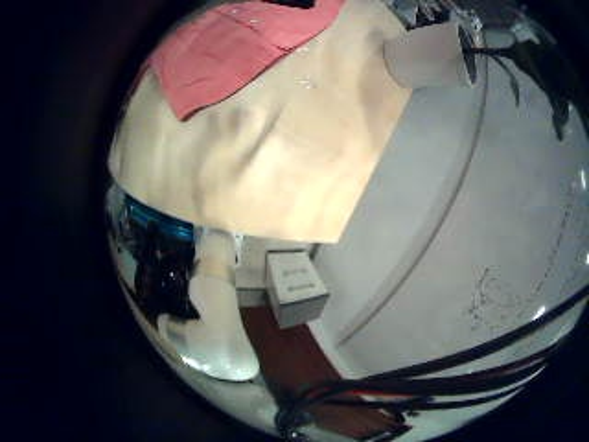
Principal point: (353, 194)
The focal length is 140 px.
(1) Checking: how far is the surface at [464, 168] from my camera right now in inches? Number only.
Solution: 23.2
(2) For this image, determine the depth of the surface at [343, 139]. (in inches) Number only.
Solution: 12.4
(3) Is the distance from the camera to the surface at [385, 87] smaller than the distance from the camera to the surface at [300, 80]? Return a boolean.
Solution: False
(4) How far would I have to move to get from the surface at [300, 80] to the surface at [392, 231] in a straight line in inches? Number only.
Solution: 32.1
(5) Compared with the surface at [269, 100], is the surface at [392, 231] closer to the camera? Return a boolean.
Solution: False
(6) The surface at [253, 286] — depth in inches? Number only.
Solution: 43.5
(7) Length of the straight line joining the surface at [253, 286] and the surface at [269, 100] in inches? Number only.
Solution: 69.0
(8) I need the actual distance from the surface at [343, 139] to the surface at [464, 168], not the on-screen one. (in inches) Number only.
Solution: 26.2
